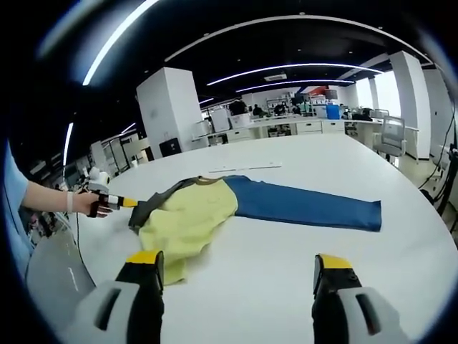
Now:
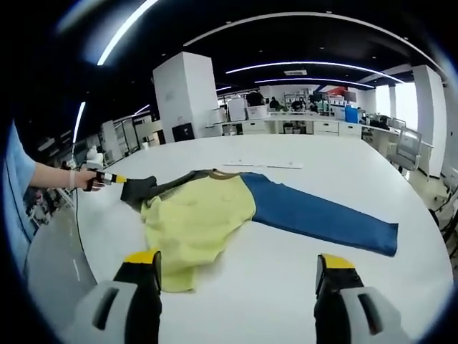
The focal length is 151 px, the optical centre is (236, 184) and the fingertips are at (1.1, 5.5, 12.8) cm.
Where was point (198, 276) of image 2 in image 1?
[187, 267]
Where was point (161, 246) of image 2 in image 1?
[153, 245]
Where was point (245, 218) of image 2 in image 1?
[228, 214]
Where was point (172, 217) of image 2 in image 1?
[163, 221]
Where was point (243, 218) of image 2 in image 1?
[226, 215]
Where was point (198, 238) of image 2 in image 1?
[186, 235]
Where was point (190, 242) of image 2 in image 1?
[179, 239]
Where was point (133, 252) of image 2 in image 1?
[134, 253]
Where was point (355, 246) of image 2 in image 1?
[336, 227]
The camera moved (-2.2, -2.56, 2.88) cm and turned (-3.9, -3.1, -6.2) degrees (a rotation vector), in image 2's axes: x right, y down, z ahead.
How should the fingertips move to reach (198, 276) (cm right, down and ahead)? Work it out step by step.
In image 1: (187, 267)
Lens distortion: too large to triangulate
Estimated depth ~ 19.2 cm
Right of the camera ~ -5.8 cm
Down from the camera ~ 13.9 cm
Offset = (right, down, depth) - fingertips = (-5.8, 13.9, 19.2) - (1.1, 5.5, 12.8) = (-6.9, 8.4, 6.4) cm
Between the fingers? no
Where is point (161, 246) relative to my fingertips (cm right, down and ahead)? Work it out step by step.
In image 1: (153, 245)
Lens distortion: too large to triangulate
Estimated depth ~ 21.0 cm
Right of the camera ~ -12.3 cm
Down from the camera ~ 10.2 cm
Offset = (right, down, depth) - fingertips = (-12.3, 10.2, 21.0) - (1.1, 5.5, 12.8) = (-13.4, 4.7, 8.2) cm
Between the fingers? no
